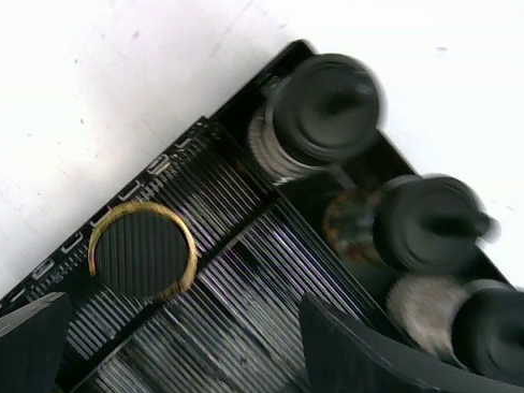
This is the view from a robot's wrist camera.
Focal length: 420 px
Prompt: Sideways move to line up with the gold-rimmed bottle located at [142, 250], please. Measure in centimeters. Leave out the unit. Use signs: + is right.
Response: -1.8

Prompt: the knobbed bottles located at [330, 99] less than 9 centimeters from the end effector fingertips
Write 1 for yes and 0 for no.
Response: 0

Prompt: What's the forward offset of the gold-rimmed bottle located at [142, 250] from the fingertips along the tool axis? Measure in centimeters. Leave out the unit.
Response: 2.9

